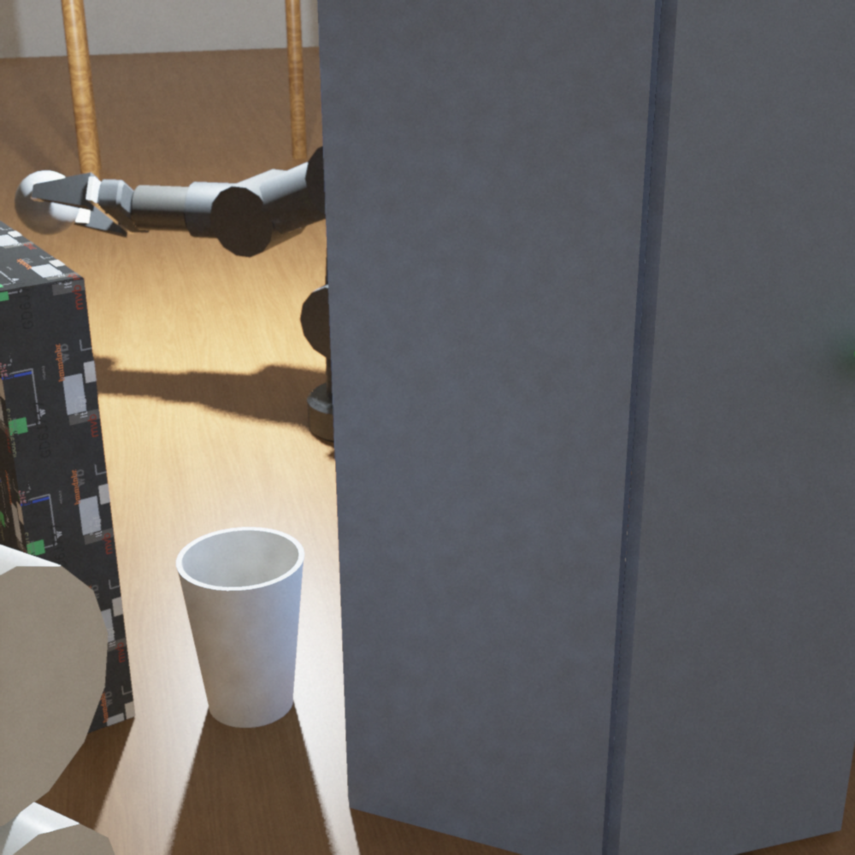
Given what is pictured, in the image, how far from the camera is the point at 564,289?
57.8 cm

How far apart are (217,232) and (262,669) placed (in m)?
0.585

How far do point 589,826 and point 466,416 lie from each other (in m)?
0.240

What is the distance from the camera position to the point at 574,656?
0.652 metres

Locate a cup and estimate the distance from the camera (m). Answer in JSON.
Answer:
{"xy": [244, 621], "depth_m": 0.779}

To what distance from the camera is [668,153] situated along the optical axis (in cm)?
53.4

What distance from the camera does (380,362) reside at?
62.9 cm

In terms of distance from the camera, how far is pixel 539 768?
0.687m

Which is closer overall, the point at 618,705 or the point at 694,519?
the point at 694,519

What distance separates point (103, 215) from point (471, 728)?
83.7cm

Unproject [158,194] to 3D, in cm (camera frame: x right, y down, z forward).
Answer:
(-26.8, -23.2, 127.7)

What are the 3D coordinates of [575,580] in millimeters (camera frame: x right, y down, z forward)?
(73, 75, 634)

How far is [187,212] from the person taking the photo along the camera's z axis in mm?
1265

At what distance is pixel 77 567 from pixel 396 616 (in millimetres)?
213

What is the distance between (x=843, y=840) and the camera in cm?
72.3

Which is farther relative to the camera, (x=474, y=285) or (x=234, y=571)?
(x=234, y=571)

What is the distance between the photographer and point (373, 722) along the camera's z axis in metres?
0.719

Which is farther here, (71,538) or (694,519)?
(71,538)
